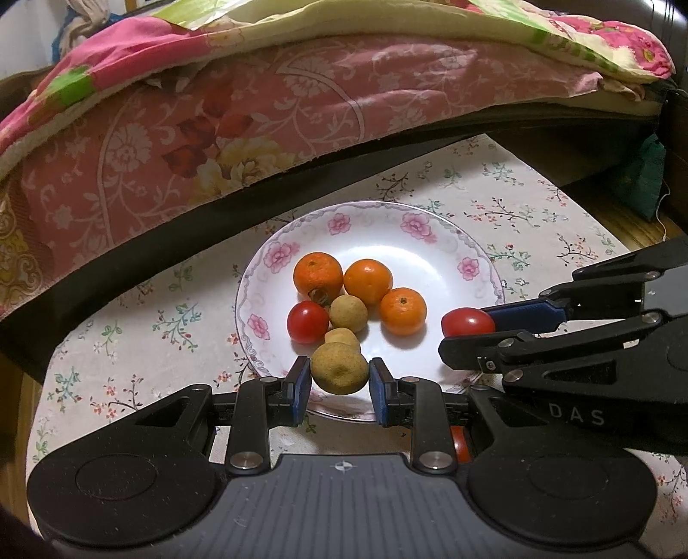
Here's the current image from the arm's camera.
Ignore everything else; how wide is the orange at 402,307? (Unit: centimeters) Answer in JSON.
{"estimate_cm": 3.1}

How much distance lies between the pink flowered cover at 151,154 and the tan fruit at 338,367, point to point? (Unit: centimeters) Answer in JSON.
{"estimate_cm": 21.9}

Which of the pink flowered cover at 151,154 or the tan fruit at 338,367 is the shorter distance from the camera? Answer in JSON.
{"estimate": "tan fruit"}

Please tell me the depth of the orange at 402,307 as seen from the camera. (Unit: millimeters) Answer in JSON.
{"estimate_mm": 201}

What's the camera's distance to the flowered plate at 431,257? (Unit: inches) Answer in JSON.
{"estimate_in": 9.8}

